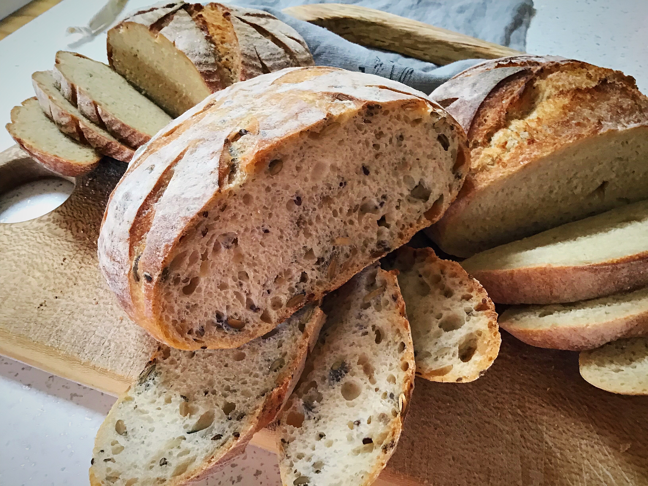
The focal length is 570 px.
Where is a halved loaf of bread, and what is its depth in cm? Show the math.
Position in the image: (275, 201)
Endpoints: (109, 284), (446, 113)
Apparent span = √((446 − 109)² + (284 − 113)²) = 378 px
Real span ≈ 18.0 cm
Distance from the camera = focal length × real span / apparent span = 570 × 18.0 / 378 = 27.1 cm
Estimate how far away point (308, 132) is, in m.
0.257
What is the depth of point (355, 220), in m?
0.288
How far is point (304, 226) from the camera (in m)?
0.279
